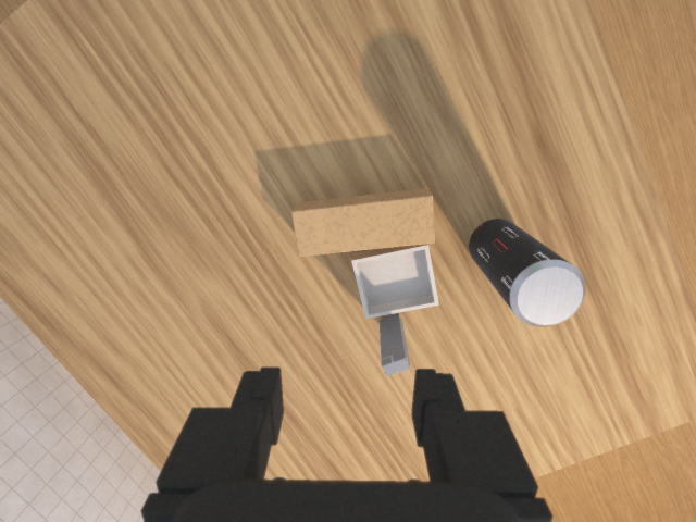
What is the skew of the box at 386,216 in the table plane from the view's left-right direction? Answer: 7 deg
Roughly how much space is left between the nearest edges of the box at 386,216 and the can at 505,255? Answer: 4.2cm
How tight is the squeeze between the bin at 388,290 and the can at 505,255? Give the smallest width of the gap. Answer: 4.1cm
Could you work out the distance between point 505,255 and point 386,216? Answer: 10.6cm
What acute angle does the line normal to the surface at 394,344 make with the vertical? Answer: 90 deg
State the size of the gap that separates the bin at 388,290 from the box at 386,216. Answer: 0.7cm
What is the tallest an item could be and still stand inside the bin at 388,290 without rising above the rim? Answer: 2.0cm
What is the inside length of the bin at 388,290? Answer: 6.9cm
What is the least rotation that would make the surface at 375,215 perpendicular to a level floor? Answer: 90 deg
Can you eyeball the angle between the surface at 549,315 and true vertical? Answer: 90 deg
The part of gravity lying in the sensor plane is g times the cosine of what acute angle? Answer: 71 deg
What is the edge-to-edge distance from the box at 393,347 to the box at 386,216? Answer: 8.9cm
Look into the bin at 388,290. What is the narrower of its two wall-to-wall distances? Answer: 5.9cm
